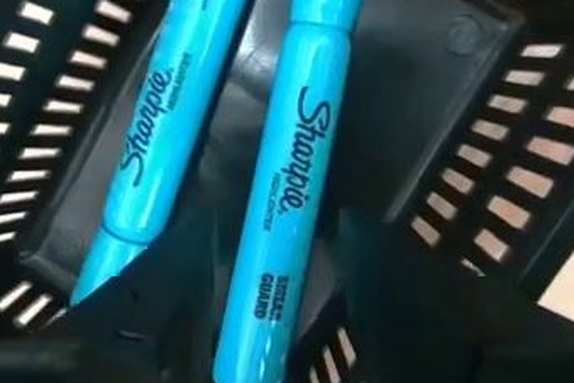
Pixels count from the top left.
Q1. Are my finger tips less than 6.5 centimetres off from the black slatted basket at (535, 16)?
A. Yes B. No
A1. B

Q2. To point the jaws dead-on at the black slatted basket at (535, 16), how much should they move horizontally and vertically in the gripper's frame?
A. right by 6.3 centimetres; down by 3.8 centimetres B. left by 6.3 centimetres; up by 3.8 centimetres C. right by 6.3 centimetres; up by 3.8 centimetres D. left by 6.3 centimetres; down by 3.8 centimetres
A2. C

